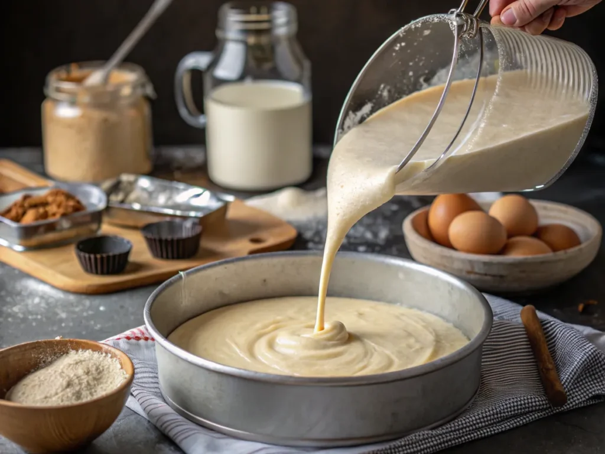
the round metal cake pan measured length: 0.223 metres.
distance camera to the aluminum foil tray seen at (160, 201): 1.369 metres.
the ceramic bowl of eggs seen at (503, 241) length estimate: 0.166 metres.
closest to lens, the ceramic bowl of eggs seen at (503, 241) or the round metal cake pan: The round metal cake pan.
